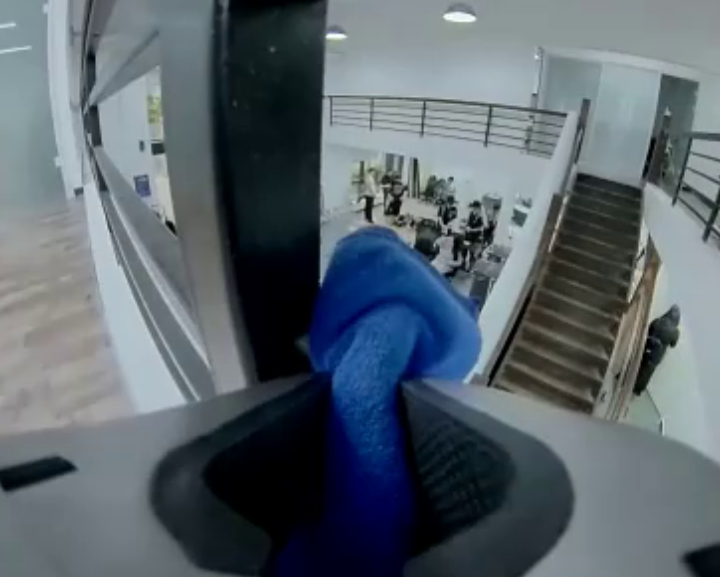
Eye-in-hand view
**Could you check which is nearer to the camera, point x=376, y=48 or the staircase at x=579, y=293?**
The staircase at x=579, y=293

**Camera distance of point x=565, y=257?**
About 3.84 meters

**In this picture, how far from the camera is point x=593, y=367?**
About 3.15 meters

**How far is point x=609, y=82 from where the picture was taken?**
About 4.27 meters

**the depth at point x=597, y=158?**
About 5.12 meters

